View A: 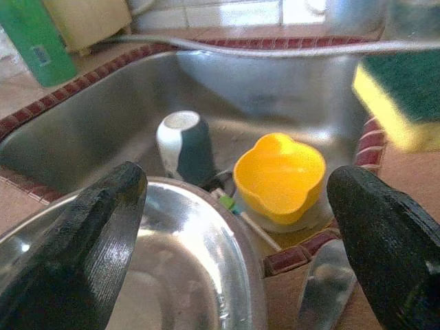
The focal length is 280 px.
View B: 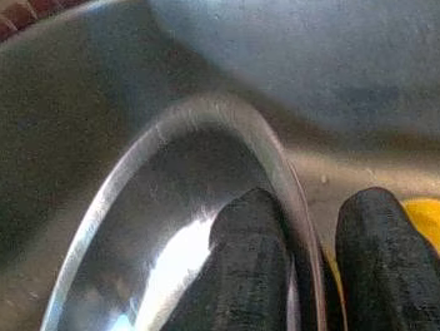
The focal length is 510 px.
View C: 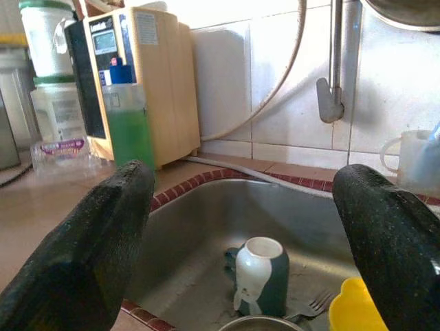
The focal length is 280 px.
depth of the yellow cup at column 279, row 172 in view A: 0.348 meters
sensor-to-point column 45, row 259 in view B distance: 0.371 meters
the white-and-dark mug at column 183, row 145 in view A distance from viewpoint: 0.384 meters
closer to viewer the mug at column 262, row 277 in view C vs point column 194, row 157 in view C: The mug at column 262, row 277 in view C
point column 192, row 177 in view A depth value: 0.413 meters
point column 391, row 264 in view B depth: 0.069 meters
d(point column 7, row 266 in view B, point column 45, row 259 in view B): 0.024 meters
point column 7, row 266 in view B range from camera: 0.361 meters
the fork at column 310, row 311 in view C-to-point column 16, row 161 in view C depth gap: 0.255 meters
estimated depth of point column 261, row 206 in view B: 0.089 meters
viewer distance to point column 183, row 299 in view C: 0.432 meters
